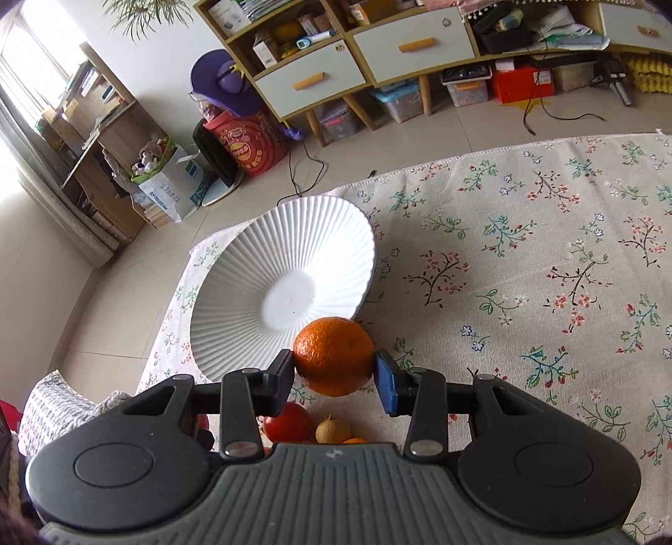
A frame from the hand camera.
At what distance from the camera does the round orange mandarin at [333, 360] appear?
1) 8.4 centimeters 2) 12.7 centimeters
2) 12.7 centimeters
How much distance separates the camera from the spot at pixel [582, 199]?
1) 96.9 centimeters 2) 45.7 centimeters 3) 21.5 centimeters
3) 21.5 centimeters
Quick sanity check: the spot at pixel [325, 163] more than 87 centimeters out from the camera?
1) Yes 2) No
1) Yes
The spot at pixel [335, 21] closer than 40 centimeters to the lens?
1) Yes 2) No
2) No
